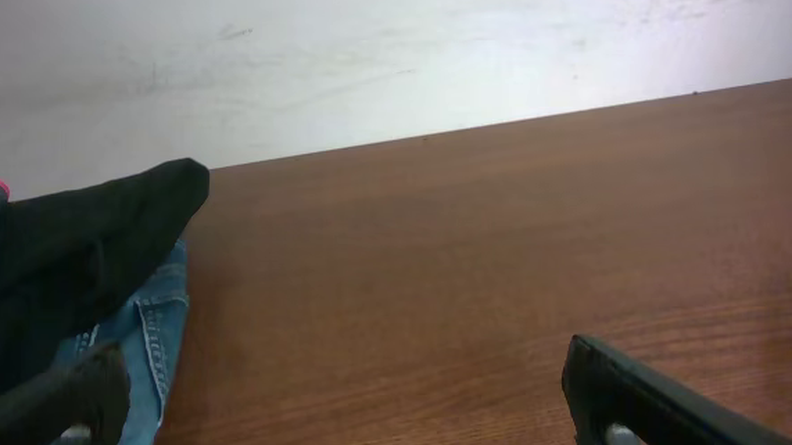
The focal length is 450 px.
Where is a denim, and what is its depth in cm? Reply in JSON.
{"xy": [146, 326], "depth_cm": 31.7}
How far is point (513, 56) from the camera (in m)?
0.599
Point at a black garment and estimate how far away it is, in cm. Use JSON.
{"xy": [7, 291], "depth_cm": 24.5}
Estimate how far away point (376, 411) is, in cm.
27.4
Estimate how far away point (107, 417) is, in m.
0.087
